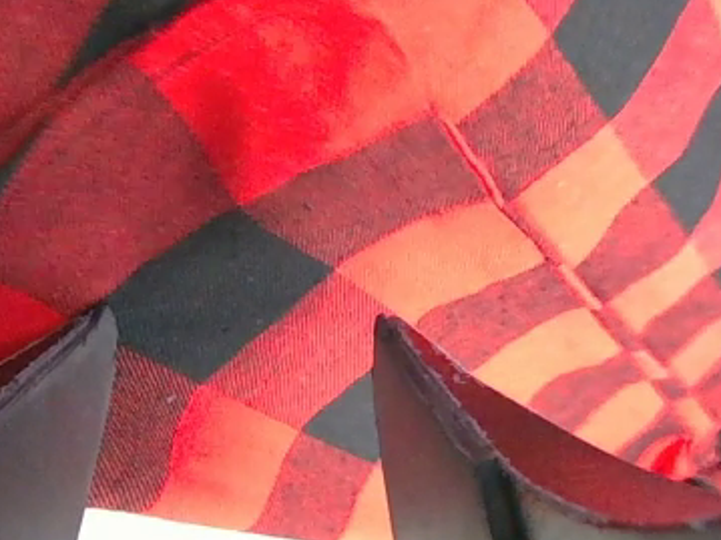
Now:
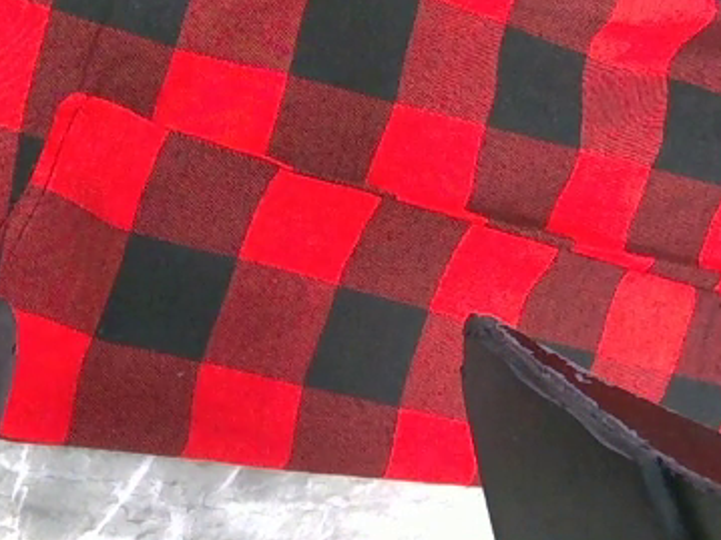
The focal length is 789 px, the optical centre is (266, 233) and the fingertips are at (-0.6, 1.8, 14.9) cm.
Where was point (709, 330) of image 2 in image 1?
[646, 435]
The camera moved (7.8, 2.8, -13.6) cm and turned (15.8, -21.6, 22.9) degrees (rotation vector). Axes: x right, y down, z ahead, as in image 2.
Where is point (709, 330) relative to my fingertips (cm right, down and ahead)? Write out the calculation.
In image 1: (646, 435)
Lens distortion: small
With the camera's turn undone = (646, 435) rotated by (-15.8, 21.6, -22.9) degrees = (1336, 479)
Disparity in x = 1336 - 709 = 627 px
Pixels from centre = 1336 - 266 = 1070 px
Depth = (focal length · move right - pixels from centre · move ahead) / disparity = (789 · 7.8 - 1070 · (-13.6)) / 627 = (6154.2 - (-14552)) / 627 = 20706.2 / 627 = 33.0 cm
Right of the camera ≈ 18.8 cm
Down from the camera ≈ 4.1 cm
Offset = (right, down, depth) - fingertips = (18.8, 4.1, 33.0) - (-0.6, 1.8, 14.9) = (19.4, 2.3, 18.1) cm
Would closing now pinch that exact spot? no
